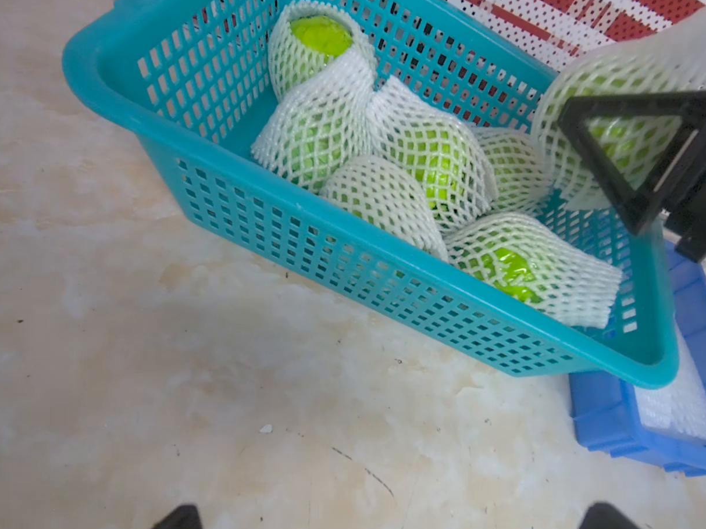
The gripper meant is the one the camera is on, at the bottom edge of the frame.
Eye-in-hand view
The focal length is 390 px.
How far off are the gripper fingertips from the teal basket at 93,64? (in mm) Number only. 214
